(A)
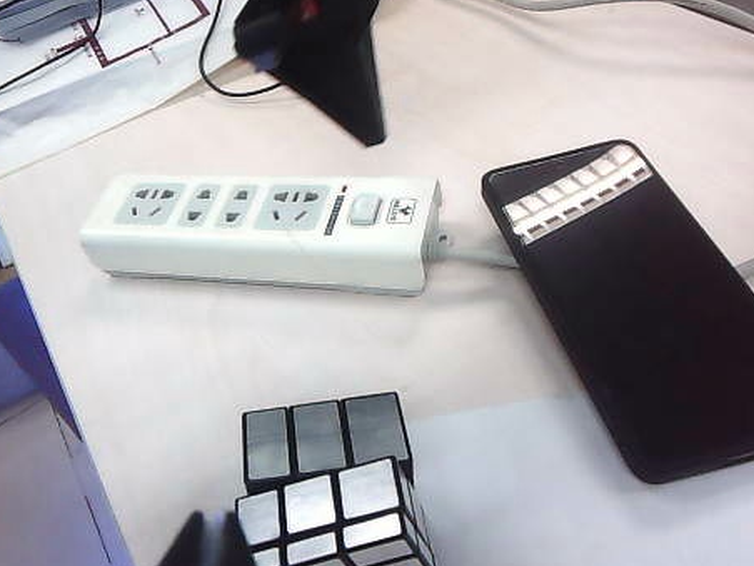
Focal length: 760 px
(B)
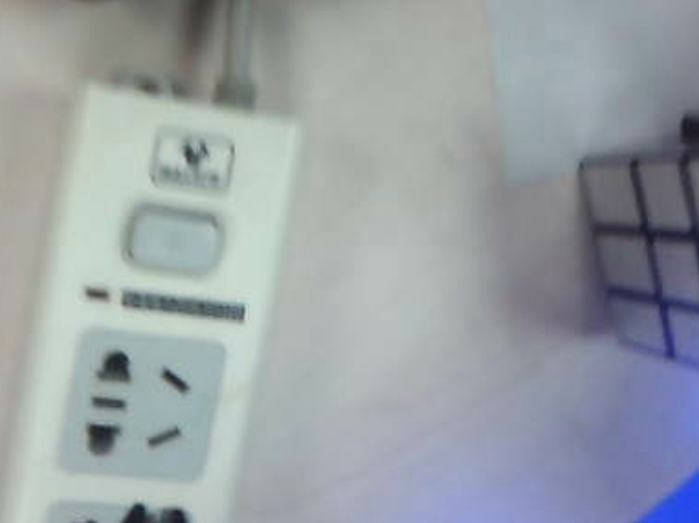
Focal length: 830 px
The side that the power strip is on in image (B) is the left.
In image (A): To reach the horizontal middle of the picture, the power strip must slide right.
